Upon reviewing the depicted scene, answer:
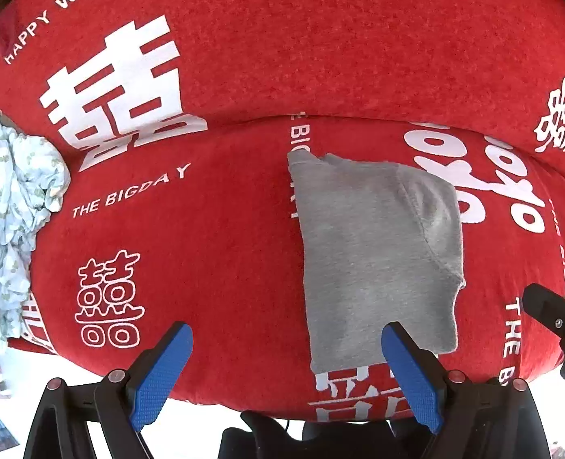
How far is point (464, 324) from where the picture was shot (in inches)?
10.80

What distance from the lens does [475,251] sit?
30.2 cm

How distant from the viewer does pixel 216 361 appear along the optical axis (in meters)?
0.321

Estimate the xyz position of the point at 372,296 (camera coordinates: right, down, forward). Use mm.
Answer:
(102, 74, 265)

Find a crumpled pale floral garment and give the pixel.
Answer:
(4, 220)

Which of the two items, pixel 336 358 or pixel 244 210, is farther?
pixel 244 210

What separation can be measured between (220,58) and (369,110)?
0.818 feet

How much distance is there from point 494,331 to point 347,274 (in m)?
0.279

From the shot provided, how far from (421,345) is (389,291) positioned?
0.086 metres

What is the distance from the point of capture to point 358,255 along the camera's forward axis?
276mm

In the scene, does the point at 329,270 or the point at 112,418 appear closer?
the point at 112,418

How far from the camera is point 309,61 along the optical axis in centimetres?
28.5

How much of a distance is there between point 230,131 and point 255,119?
0.050 metres

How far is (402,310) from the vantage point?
10.35 inches

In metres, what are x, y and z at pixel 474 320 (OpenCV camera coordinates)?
(0.285, 0.126, 0.273)

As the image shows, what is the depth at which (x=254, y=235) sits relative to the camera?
359 millimetres

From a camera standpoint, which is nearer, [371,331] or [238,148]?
[371,331]

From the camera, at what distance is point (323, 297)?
0.273 meters
